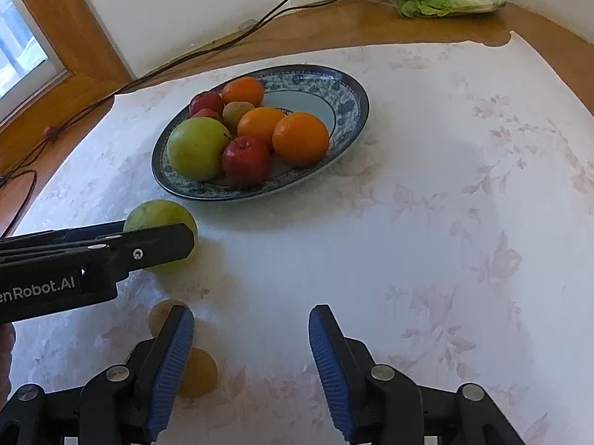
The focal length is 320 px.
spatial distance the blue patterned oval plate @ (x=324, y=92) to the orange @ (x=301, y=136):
4 inches
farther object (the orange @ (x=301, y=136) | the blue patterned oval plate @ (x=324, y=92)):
the blue patterned oval plate
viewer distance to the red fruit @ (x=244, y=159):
7 inches
